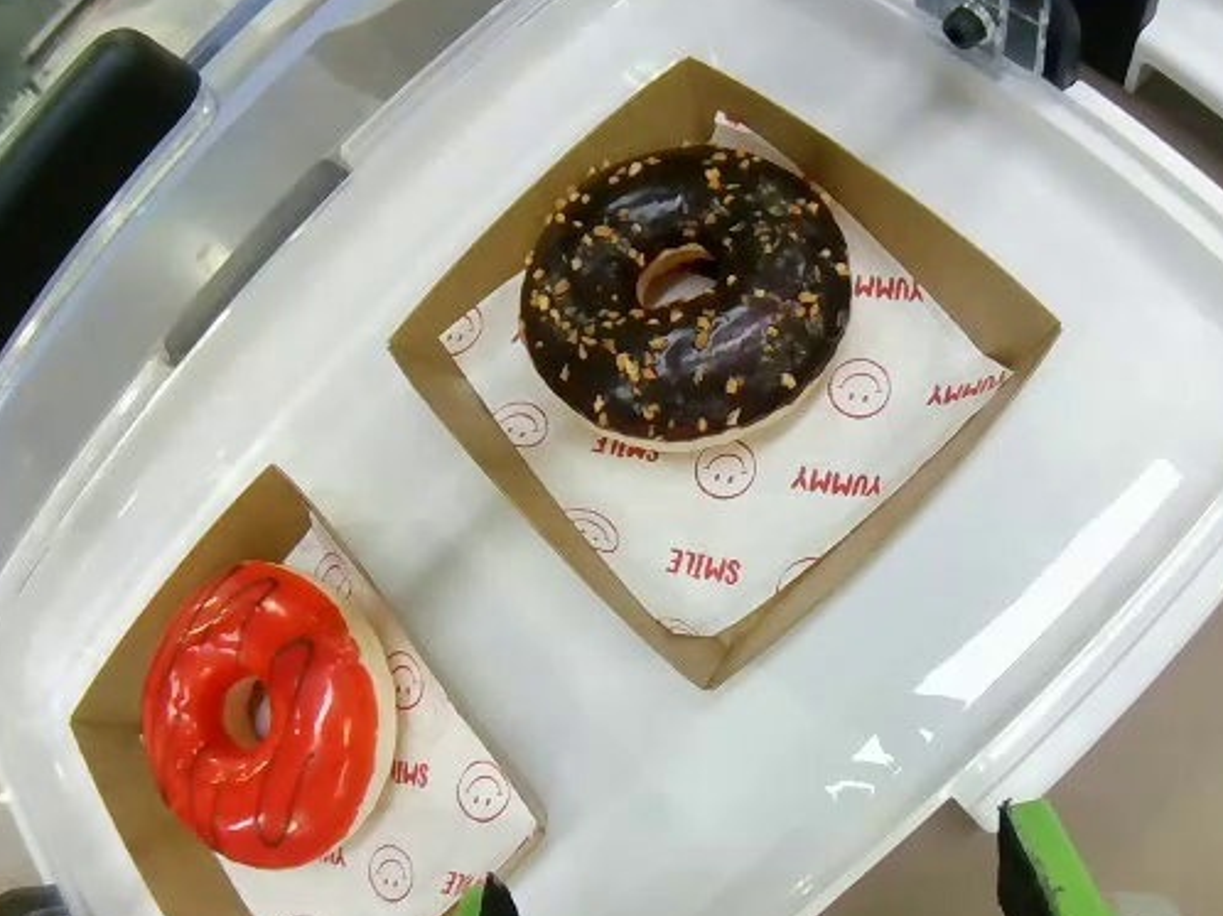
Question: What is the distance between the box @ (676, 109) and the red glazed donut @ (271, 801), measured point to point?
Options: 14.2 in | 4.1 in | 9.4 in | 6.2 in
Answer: 9.4 in

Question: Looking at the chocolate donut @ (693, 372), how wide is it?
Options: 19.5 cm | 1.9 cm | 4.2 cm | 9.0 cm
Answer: 9.0 cm

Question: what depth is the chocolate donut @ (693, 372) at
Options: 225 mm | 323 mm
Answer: 225 mm

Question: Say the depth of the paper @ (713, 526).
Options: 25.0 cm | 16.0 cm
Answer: 25.0 cm

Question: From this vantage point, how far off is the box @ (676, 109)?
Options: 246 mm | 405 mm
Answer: 246 mm

